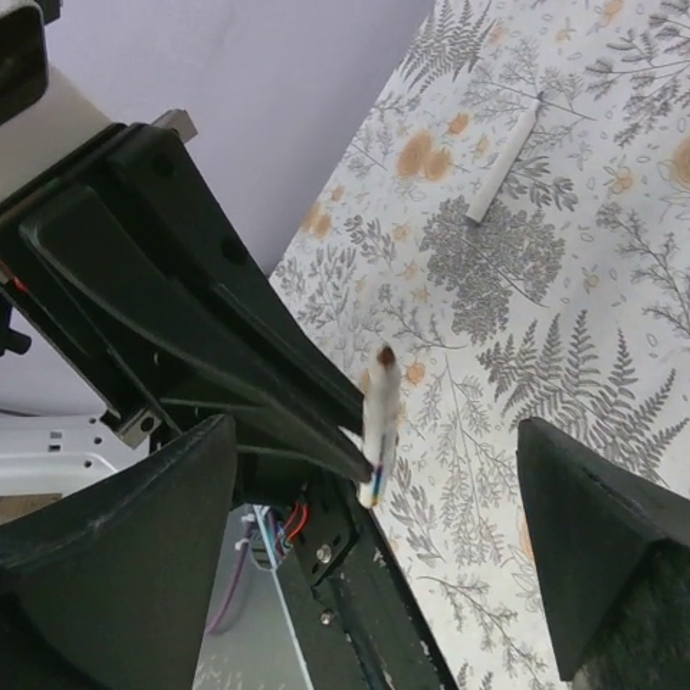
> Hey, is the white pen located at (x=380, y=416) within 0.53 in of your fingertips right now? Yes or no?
No
